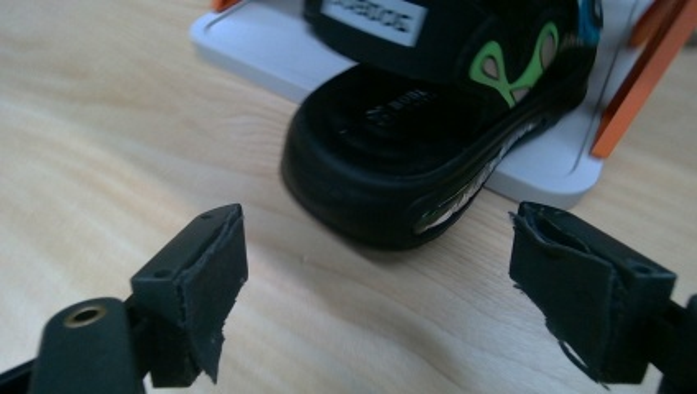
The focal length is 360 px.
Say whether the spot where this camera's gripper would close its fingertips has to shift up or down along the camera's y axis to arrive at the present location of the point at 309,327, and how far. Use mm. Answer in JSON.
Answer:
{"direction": "down", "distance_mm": 40}

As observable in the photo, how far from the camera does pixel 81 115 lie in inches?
7.48

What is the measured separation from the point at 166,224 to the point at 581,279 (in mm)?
147

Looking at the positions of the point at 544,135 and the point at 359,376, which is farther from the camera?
the point at 544,135

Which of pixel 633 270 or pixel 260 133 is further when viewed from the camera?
pixel 260 133

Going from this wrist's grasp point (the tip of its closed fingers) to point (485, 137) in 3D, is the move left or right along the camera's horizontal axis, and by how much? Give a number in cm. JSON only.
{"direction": "right", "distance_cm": 4.2}

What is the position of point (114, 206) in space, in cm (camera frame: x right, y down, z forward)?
(-10.2, 0.4, 15.6)

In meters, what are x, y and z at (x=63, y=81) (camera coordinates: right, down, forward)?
(-0.167, -0.068, 0.208)

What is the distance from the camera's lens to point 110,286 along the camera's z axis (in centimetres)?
13.4

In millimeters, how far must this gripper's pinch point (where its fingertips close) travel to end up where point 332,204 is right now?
21

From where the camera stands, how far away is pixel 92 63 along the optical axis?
218 millimetres

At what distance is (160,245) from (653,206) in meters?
0.21

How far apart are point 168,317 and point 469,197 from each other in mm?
116

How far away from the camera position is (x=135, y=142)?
0.18 meters

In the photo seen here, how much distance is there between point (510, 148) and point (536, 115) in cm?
1.9

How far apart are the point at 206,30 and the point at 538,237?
8.95 inches

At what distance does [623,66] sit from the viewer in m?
0.20

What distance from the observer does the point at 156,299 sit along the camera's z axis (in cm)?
6.2

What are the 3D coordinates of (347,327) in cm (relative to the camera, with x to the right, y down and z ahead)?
(0.0, 4.7, 12.7)

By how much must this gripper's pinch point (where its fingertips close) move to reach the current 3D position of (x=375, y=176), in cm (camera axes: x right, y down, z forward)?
(0.0, -1.3, 0.8)

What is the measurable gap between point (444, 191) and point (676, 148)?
5.81 inches

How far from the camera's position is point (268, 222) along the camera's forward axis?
0.15 meters

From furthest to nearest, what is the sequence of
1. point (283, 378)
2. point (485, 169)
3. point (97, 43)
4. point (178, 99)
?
point (97, 43), point (178, 99), point (485, 169), point (283, 378)

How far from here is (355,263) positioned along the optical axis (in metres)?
0.14

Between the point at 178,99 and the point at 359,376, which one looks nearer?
the point at 359,376

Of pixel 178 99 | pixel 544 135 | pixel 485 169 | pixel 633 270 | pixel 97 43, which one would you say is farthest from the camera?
pixel 97 43

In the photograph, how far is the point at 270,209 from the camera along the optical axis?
0.16 meters
